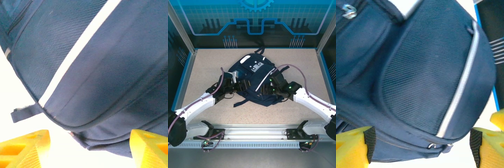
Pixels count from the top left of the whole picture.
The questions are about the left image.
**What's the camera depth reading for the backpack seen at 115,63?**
107 mm.

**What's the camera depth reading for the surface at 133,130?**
86 mm.

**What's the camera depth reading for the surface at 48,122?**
284 mm.

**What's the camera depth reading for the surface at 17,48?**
178 mm.

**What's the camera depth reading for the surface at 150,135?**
78 mm.

